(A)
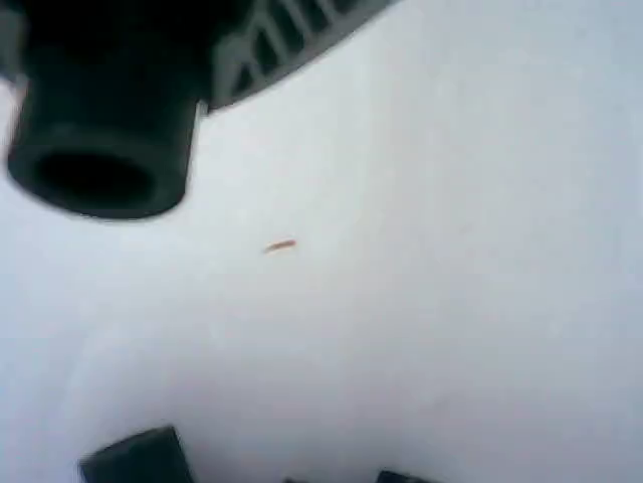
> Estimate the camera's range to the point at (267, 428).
The point at (267, 428) sits about 23.4 centimeters away.
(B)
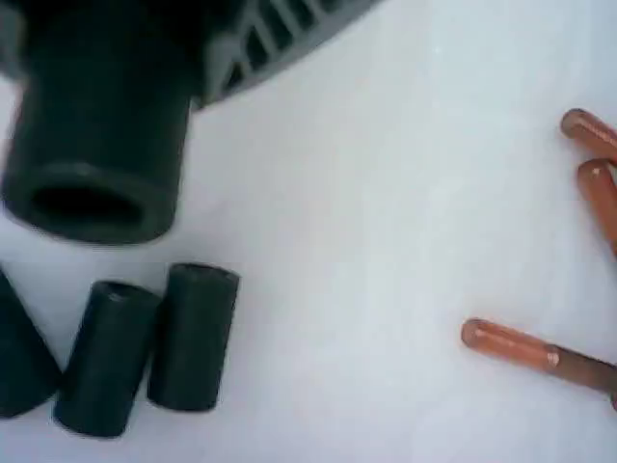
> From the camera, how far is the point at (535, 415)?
I'd estimate 19.7 centimeters.
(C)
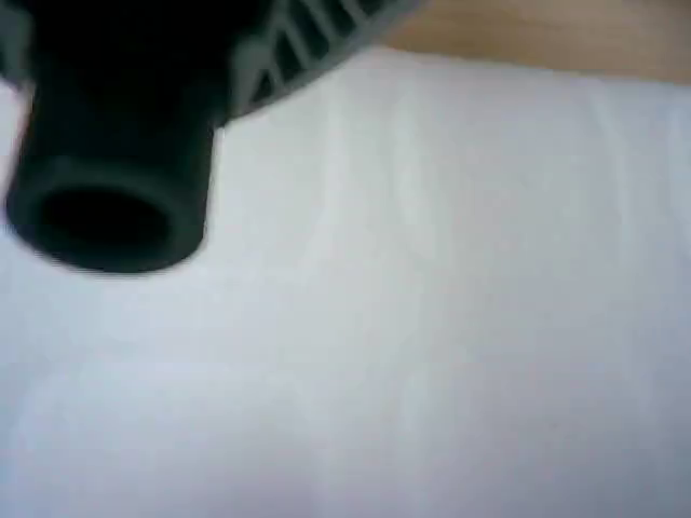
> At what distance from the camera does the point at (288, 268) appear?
Roughly 22.3 centimeters from the viewpoint.
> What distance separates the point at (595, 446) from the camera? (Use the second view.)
It's about 19.4 centimeters away.
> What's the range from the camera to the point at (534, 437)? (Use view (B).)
It's 19.6 centimeters away.
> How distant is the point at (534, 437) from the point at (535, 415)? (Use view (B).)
Roughly 1.0 centimeters.
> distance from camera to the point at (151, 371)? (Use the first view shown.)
The depth is 23.2 centimeters.
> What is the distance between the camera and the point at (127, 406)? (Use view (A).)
Its depth is about 23.5 centimeters.
